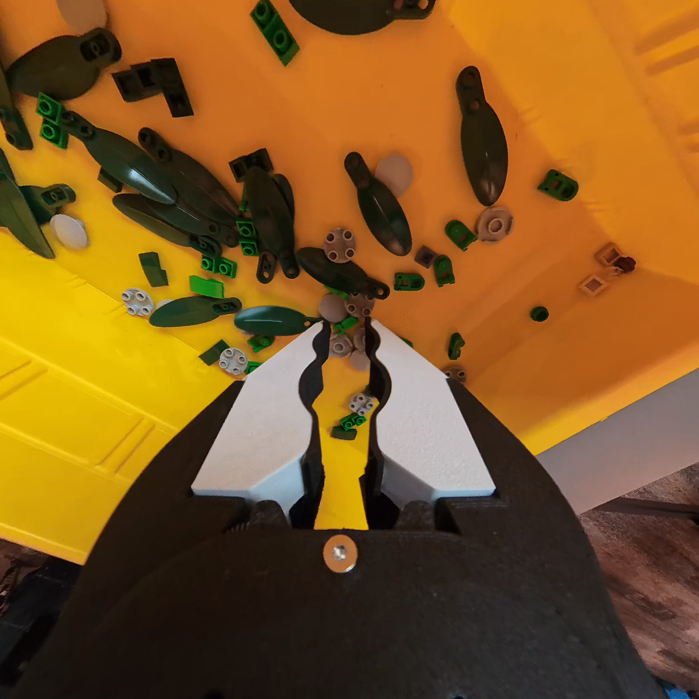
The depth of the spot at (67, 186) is 126 mm.
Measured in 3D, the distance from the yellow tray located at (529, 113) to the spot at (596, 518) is 1891 mm.
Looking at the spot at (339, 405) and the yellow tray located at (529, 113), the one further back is the spot at (339, 405).
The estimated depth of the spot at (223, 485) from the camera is 65 mm.
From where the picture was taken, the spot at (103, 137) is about 115 mm away.
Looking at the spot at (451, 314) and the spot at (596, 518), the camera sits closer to the spot at (451, 314).
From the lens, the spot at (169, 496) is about 63 mm away.
